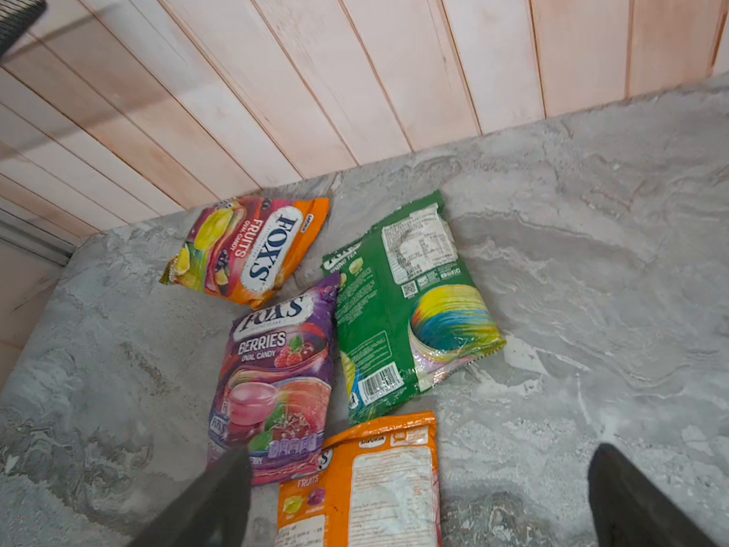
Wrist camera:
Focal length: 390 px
Which of the green packet @ (416, 325) or the orange packet @ (358, 540) has the larger y coordinate if y increases downward in the image?
A) the green packet
B) the orange packet
Answer: B) the orange packet
If you cropped rows off the top of the photo one at a time, which of the green packet @ (416, 325) or the orange packet @ (358, 540) would disappear first?
A) the orange packet
B) the green packet
Answer: B) the green packet
